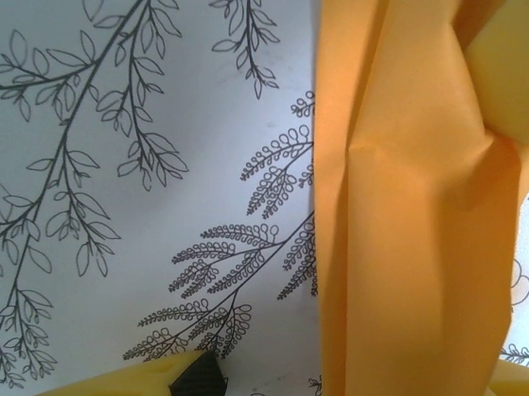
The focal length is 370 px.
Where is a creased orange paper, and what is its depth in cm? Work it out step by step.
Position in the image: (417, 188)
Edges: (316, 226), (516, 226)
Apparent size = 516 - 316 = 200 px
True size: about 4.0 cm
Distance from the camera = focal length * true size / apparent size = 370 * 4.0 / 200 = 7.4 cm
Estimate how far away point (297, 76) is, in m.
0.078
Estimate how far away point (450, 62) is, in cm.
6.6
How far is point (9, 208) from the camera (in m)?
0.083
